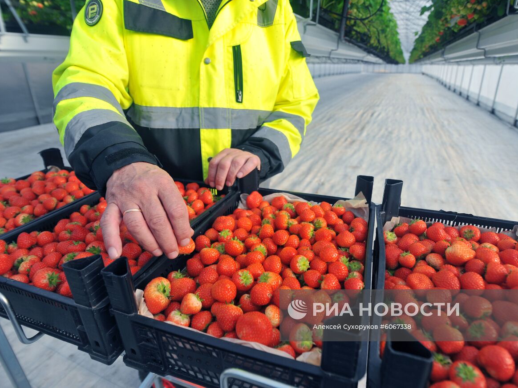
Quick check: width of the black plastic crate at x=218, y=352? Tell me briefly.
The real-world width of the black plastic crate at x=218, y=352 is close to 0.29 meters.

